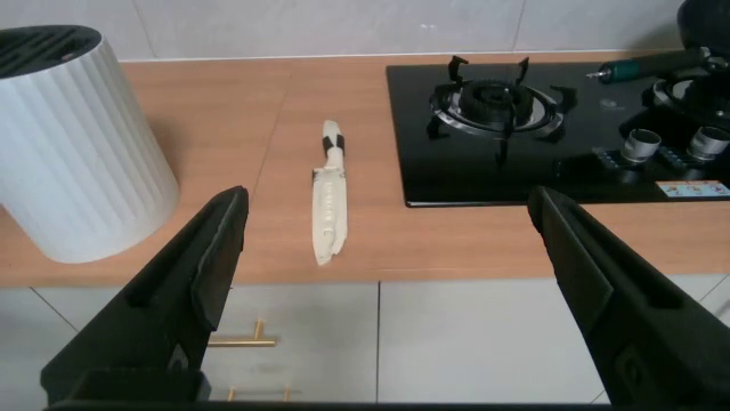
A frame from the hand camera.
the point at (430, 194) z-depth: 475 mm
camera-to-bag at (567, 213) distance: not in view
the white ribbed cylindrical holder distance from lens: 317 mm
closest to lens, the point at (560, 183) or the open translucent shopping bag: not in the image
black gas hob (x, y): (548, 114)
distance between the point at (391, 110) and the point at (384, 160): 139 mm
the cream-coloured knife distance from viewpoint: 439 mm
